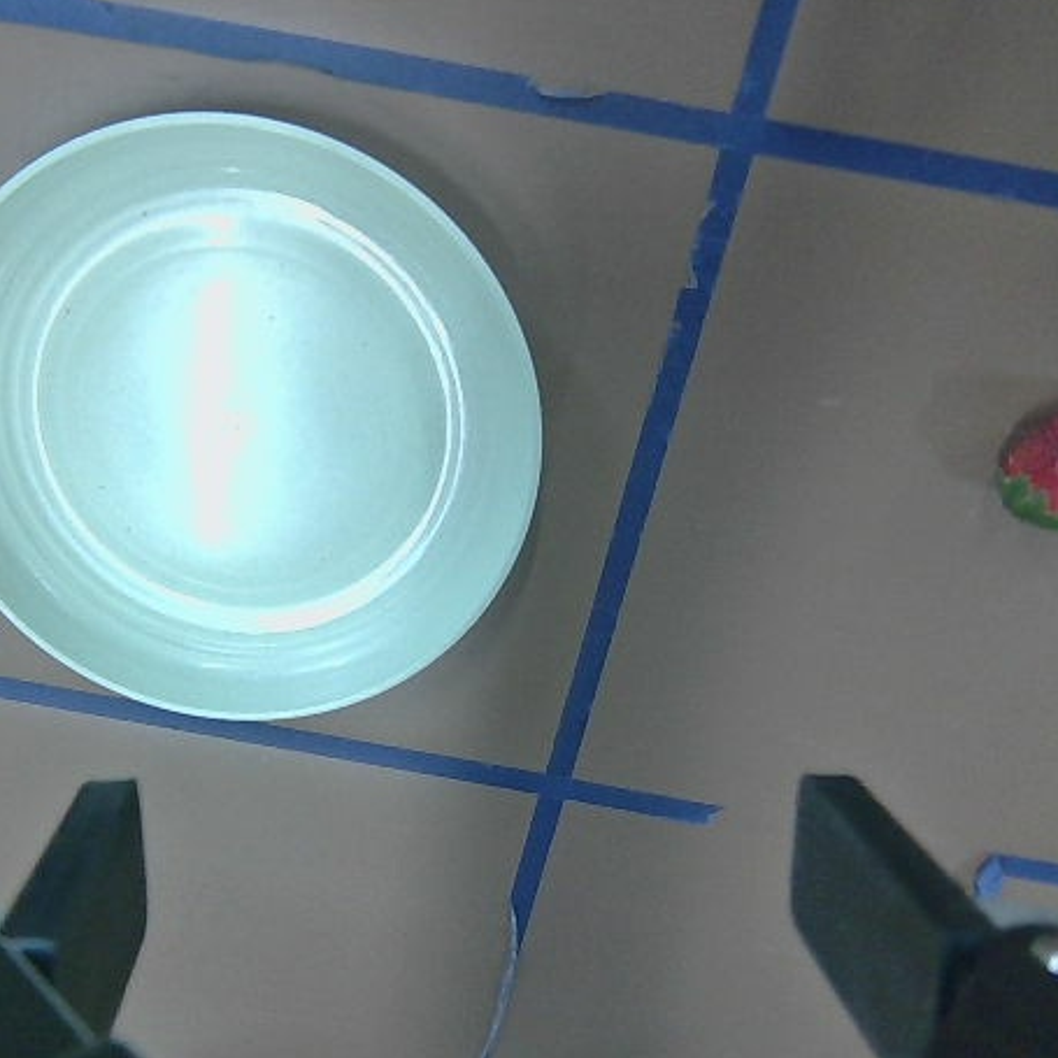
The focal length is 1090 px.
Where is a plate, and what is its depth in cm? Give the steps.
Pixel: (226, 403)
Edge pixels: (227, 115), (227, 717)
Size in pixels = 717 - 115 = 602 px
Real size ≈ 19.7 cm
Distance from the camera = focal length · real size / size in pixels = 1090 · 19.7 / 602 = 35.7 cm
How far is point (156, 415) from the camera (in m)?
0.359
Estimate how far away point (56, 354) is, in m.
0.351
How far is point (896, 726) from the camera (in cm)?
39.3
